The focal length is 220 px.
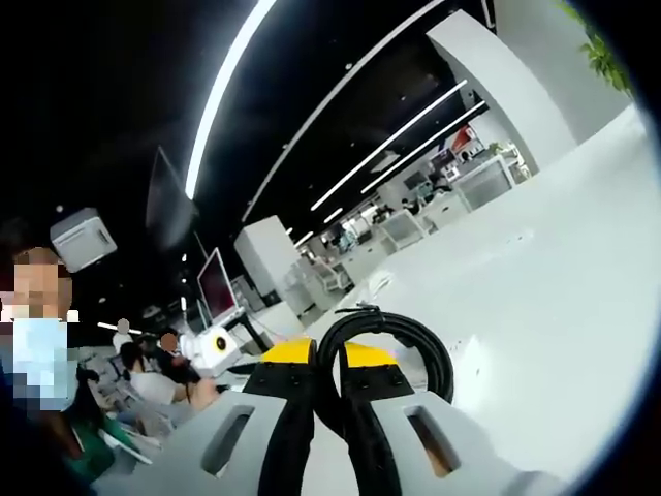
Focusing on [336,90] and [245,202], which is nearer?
[336,90]

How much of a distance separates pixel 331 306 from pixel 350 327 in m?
3.78

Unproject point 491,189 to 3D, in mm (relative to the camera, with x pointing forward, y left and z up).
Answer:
(1146, -1095, 392)

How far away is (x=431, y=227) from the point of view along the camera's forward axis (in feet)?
7.44

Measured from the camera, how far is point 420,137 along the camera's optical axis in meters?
4.60

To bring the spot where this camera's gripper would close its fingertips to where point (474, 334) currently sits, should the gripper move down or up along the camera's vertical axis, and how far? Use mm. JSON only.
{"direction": "down", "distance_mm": 57}

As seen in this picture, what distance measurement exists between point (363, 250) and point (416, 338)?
115.81 inches

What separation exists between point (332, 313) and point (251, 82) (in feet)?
7.81

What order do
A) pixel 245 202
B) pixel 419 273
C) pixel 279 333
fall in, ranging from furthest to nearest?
pixel 245 202 → pixel 279 333 → pixel 419 273

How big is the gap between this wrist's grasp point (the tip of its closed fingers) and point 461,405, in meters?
0.15

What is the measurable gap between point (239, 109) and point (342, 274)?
274.7 centimetres

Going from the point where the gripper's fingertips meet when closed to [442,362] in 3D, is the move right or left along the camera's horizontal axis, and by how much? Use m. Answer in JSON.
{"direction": "right", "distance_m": 0.052}

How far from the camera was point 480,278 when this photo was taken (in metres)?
0.33

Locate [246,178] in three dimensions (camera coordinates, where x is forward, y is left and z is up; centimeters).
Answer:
(341.6, 140.3, 118.0)

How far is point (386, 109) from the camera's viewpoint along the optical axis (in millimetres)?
3291

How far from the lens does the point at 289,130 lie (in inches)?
111.66

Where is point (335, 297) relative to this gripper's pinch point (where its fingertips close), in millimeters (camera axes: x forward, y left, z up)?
(3508, -93, -778)

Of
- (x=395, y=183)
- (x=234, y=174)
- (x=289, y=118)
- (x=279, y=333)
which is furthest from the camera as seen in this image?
(x=395, y=183)

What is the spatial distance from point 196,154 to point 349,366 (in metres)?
2.53

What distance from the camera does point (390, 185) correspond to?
515.6cm

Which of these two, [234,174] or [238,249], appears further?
[238,249]

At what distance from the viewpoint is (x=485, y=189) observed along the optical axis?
1.17m

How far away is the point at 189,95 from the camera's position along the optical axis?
140.7 centimetres

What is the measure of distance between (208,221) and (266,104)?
276.9 centimetres

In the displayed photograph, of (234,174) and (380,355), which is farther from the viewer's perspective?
(234,174)

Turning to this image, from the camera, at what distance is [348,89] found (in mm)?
2544

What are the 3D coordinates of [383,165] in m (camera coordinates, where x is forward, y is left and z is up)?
(5.017, -1.345, 2.011)
